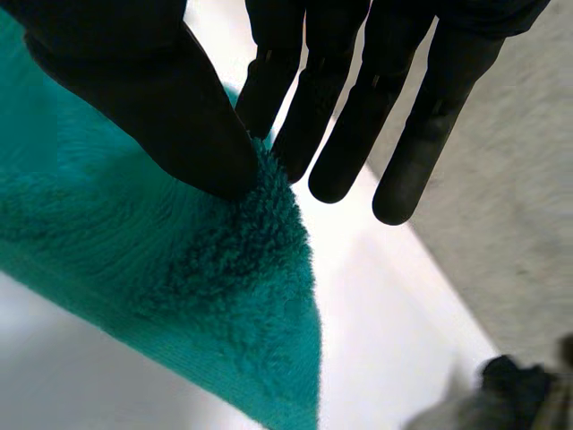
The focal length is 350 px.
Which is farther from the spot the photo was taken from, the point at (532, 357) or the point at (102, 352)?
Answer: The point at (532, 357)
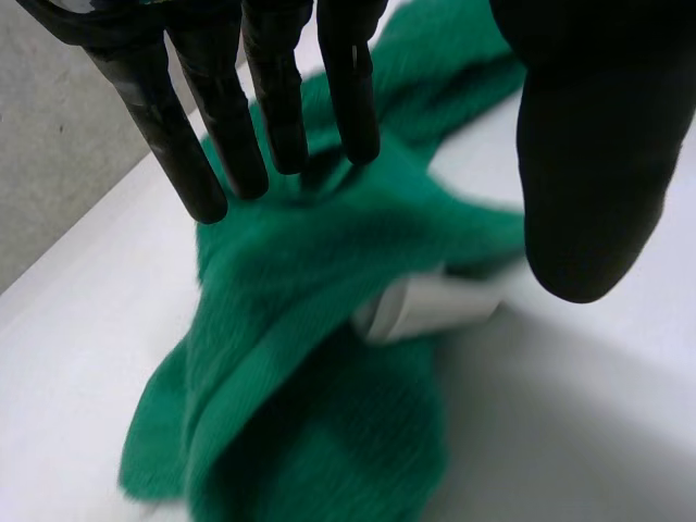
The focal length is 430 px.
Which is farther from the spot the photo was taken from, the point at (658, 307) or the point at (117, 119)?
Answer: The point at (117, 119)
